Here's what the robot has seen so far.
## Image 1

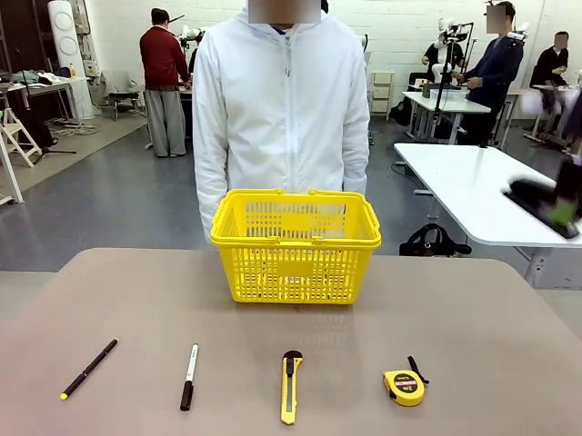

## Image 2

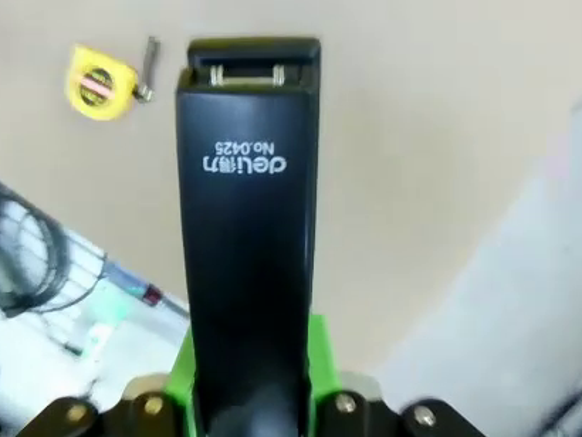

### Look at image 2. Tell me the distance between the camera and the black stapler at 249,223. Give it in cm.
11.1 centimeters

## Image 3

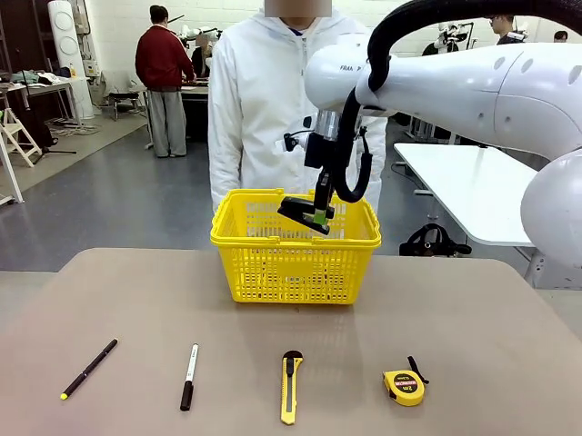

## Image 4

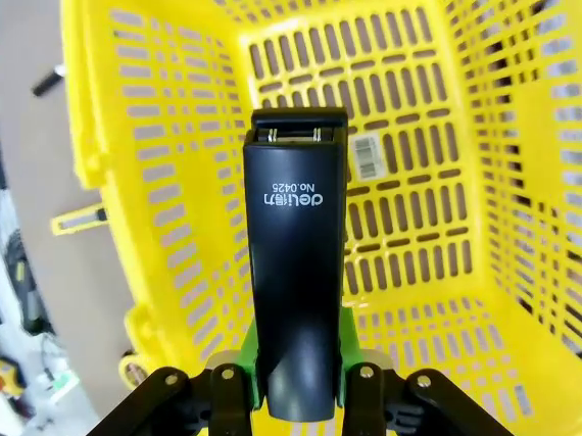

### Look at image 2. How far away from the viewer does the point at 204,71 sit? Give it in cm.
10.8 centimeters

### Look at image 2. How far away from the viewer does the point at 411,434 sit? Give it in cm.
10.7 centimeters

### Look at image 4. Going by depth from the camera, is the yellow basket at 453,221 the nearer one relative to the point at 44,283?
yes

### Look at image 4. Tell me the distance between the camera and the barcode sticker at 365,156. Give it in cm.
31.2 centimeters

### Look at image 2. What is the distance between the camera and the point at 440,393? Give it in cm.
168.4 centimeters

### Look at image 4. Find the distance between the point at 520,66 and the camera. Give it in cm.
18.4 centimeters

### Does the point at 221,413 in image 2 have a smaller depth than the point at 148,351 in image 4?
yes

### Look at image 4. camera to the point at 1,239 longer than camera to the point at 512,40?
yes

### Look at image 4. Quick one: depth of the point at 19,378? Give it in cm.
70.0 centimeters

